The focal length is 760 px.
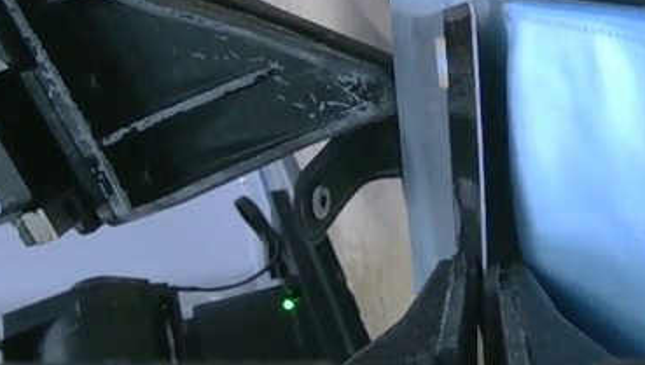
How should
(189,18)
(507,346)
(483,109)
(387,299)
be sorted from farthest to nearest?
(387,299) > (189,18) > (483,109) > (507,346)

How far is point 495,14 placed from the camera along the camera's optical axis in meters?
0.14

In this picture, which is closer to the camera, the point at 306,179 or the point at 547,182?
the point at 547,182

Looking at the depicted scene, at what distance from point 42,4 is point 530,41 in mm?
139

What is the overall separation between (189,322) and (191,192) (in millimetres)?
229

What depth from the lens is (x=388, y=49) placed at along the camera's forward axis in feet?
0.77

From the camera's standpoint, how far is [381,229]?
0.29m

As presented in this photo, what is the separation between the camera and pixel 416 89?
0.623 feet

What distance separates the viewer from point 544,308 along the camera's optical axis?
0.11m

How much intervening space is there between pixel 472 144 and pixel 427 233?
50 millimetres

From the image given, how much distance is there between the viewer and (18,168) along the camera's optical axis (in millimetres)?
217

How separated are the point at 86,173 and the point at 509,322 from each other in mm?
148

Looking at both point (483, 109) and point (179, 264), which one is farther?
point (179, 264)

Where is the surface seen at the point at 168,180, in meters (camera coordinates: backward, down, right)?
(-0.229, -0.001, -0.042)

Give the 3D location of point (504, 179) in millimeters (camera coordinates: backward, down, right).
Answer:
(-145, -1, 35)

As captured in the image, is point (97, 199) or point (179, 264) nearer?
point (97, 199)

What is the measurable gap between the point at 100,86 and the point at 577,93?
0.15 meters

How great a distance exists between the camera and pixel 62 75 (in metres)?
0.21

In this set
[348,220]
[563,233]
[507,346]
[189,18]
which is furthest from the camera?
[348,220]

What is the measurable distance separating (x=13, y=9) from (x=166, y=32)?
3.6 cm

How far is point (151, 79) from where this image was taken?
0.22 metres

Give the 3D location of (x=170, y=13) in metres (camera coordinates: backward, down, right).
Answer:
(-0.206, -0.044, -0.038)

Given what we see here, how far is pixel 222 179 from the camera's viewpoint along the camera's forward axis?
8.65 inches
